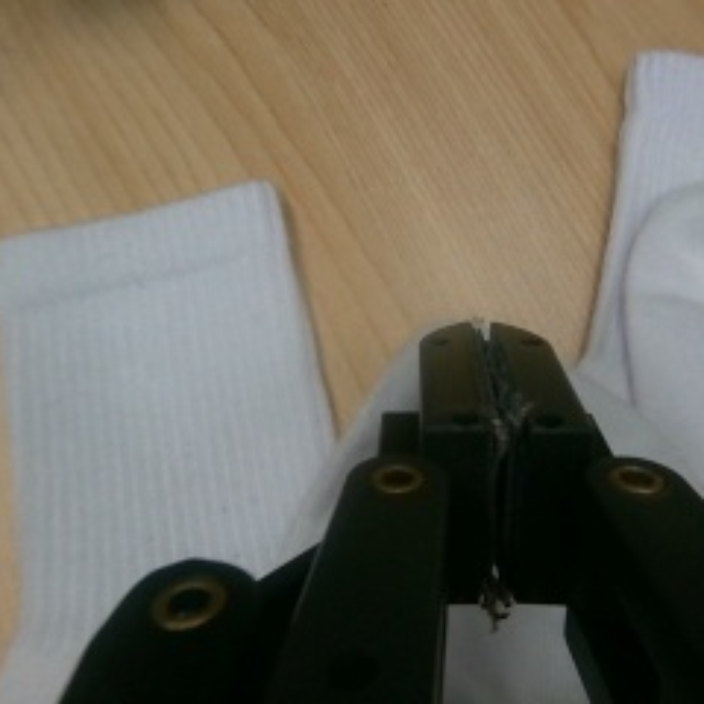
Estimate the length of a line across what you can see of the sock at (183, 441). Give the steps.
Physical size ≈ 7.1 cm
Endpoints: (12, 444), (329, 440)
Size in the image = √((329 - 12)² + (444 - 440)²) = 317 px
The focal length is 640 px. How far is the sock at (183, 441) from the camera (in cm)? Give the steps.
Distance from the camera = focal length × physical size / size in the image = 640 × 7.1 / 317 = 14.3 cm
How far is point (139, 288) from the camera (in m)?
0.155
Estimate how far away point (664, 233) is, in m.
0.170
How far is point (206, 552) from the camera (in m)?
0.135
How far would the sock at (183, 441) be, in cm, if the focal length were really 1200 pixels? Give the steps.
Distance from the camera = focal length × physical size / size in the image = 1200 × 7.1 / 317 = 26.9 cm
